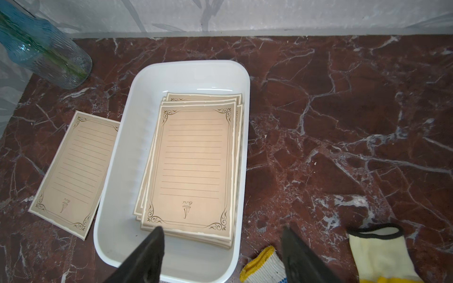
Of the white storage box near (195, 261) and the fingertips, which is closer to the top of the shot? The fingertips
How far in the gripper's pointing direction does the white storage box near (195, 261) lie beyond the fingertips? 3.6 inches
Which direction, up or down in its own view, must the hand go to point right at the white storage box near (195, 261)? Down
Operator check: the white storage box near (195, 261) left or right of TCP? Left
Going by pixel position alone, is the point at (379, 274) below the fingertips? Yes
